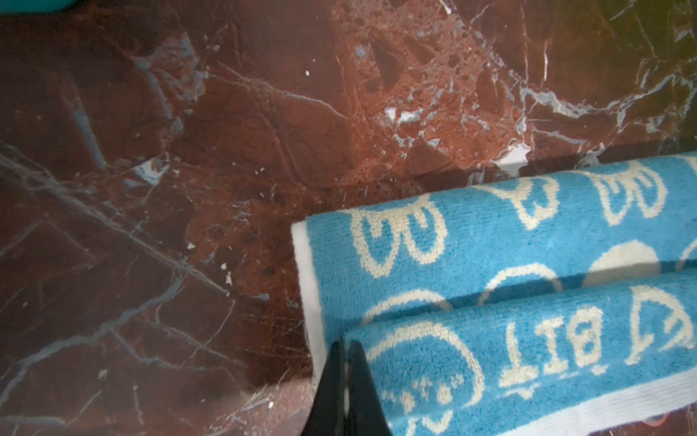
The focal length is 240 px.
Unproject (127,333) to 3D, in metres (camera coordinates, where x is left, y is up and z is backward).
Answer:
(0.091, -0.045, -0.101)

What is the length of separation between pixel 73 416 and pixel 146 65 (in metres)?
0.136

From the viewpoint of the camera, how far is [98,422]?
0.099m

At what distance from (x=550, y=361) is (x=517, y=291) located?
2.9 cm

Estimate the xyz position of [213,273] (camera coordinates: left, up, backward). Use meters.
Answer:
(0.058, -0.023, -0.106)

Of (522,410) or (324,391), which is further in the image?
(522,410)

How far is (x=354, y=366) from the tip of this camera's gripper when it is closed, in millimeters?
17

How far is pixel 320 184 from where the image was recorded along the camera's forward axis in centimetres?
11.4

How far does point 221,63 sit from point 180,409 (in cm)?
14.0

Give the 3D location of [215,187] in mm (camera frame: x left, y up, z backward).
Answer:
(57, 12, -106)

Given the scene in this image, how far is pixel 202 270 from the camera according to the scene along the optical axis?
10.5 cm

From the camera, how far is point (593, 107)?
5.48 inches

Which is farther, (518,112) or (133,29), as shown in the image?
(518,112)

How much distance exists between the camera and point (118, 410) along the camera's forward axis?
100 mm

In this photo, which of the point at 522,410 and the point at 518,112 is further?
the point at 518,112

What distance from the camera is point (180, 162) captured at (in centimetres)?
10.4

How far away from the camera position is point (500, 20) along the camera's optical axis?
0.423ft

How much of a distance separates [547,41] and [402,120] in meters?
0.095

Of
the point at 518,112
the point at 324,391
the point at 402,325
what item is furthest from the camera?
the point at 518,112

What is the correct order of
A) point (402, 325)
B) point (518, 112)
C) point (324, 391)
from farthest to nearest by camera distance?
point (518, 112)
point (402, 325)
point (324, 391)

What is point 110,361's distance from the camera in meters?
0.100

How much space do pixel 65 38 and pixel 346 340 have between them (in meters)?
0.156

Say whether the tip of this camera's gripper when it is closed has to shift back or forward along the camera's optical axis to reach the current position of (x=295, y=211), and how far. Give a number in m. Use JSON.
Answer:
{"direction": "forward", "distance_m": 0.018}

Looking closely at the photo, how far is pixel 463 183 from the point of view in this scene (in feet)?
0.412

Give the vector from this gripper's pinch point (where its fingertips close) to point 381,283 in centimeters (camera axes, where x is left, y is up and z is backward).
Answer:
(-1.5, 2.6, -0.6)

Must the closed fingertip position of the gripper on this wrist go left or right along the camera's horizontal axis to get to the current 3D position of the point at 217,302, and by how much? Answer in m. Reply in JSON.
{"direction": "left", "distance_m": 0.055}

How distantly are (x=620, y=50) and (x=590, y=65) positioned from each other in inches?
0.95
